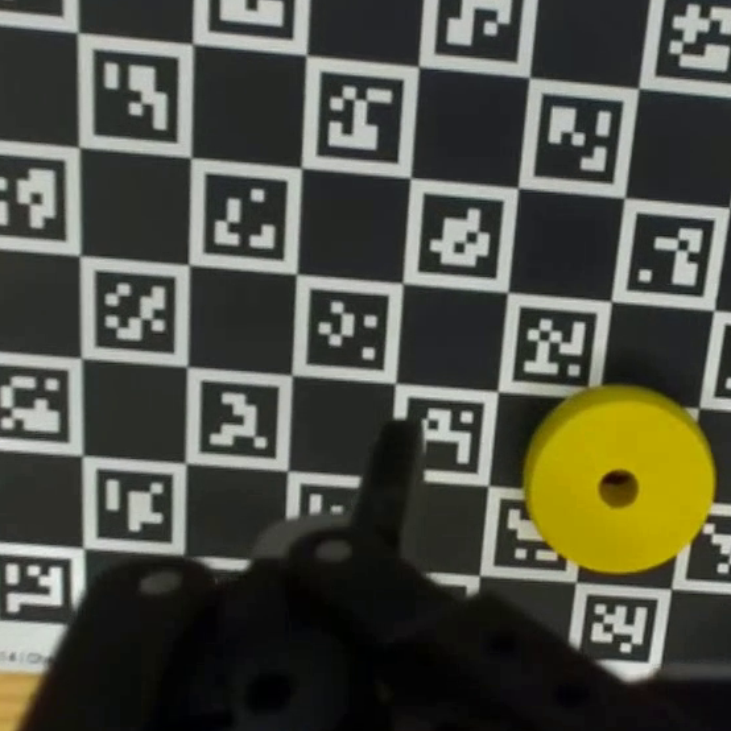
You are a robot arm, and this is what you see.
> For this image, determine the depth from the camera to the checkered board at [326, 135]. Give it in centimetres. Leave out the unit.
17.6
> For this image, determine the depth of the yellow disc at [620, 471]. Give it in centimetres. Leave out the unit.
19.0
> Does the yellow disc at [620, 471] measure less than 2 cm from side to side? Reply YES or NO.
NO
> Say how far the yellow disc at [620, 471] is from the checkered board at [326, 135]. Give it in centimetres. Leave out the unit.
8.5
